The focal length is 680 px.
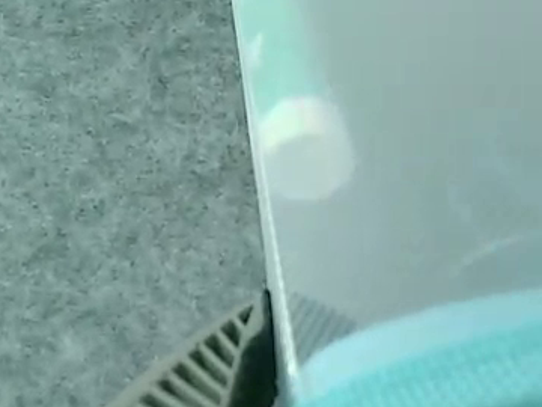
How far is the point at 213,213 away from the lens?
20.4 centimetres

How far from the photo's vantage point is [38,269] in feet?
0.650

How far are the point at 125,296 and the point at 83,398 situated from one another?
0.029 metres

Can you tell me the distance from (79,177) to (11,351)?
52 millimetres

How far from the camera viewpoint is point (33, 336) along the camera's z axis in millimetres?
193

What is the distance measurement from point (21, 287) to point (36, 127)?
0.048 meters

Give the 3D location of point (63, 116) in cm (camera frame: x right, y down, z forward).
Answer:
(-6.2, -2.6, 21.4)

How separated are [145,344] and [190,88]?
0.264 ft

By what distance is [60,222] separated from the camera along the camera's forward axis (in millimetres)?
202

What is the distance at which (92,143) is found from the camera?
0.692ft

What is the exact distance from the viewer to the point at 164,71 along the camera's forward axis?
22.1cm

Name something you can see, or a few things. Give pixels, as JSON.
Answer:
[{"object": "pouch", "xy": [518, 94]}]

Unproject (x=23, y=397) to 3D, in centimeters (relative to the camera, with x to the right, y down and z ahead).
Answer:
(-6.5, 5.2, 18.9)

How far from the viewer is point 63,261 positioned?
0.652 ft

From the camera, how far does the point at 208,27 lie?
227 millimetres
